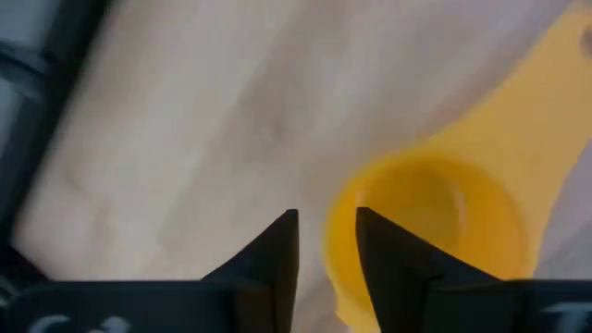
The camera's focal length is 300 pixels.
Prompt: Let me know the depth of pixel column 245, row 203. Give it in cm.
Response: 18.6 cm.

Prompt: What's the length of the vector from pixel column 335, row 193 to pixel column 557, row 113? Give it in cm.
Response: 11.3 cm.

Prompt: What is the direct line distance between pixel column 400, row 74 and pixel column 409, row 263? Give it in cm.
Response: 11.5 cm.

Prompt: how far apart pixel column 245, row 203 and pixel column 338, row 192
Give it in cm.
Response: 5.8 cm.

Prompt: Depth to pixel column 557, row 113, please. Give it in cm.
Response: 13.9 cm.

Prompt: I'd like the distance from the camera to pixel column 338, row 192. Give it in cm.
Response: 17.0 cm.

